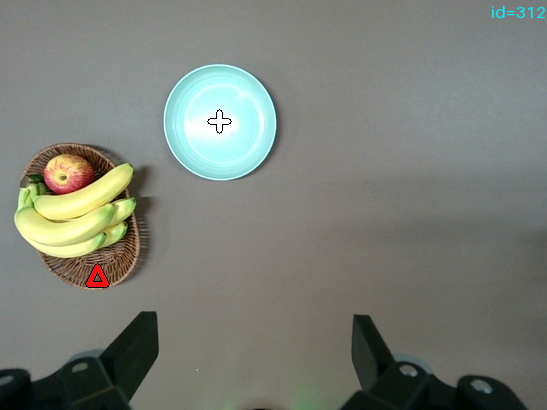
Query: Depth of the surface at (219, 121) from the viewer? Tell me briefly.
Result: About 59.6 cm.
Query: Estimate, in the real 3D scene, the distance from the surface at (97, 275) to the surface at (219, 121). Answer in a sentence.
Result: My estimate is 38.4 cm.
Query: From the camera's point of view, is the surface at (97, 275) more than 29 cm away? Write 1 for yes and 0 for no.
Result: 1
